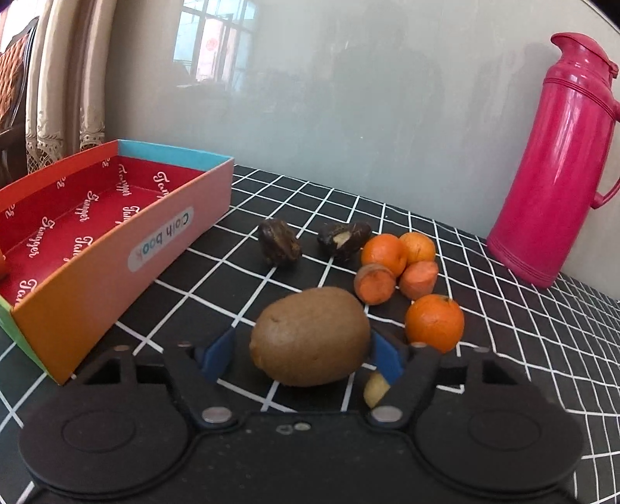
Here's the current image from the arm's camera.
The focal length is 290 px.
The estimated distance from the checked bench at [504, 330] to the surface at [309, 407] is 20.0 centimeters.
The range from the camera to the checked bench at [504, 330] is 21.6 centimeters.
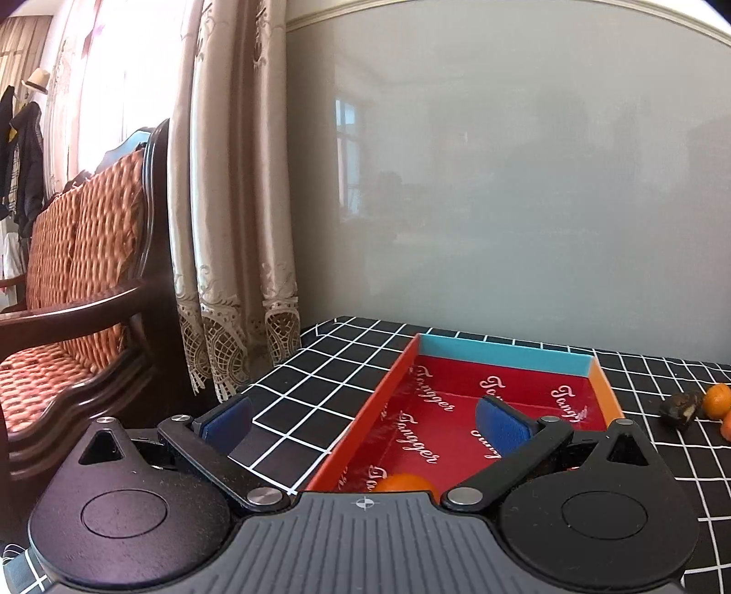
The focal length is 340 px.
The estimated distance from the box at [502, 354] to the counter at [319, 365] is 19.4 centimeters.
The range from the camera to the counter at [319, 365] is 37.2 centimeters.
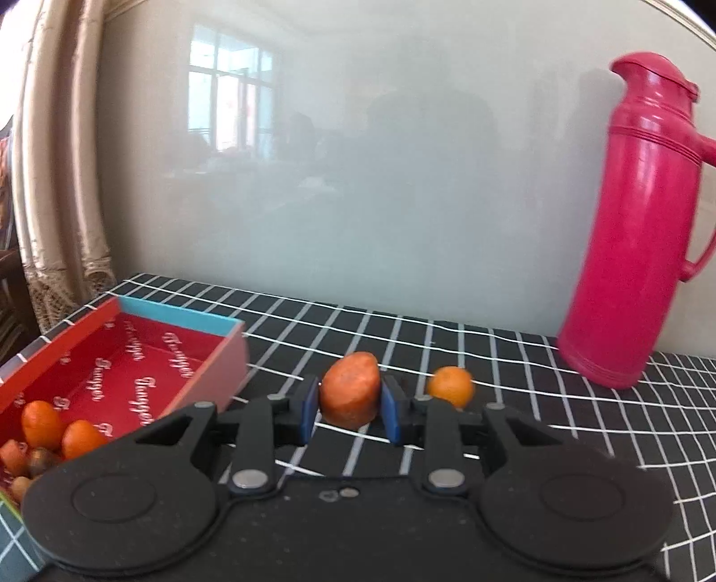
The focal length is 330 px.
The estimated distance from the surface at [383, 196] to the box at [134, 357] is 34.5 centimeters.
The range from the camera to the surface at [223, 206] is 45.7 centimeters.
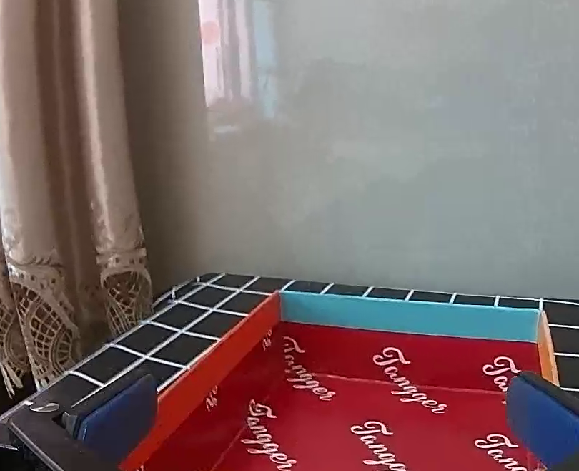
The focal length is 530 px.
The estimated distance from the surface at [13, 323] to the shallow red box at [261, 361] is 38.1 centimeters.
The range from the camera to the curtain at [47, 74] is 51.8 centimeters.
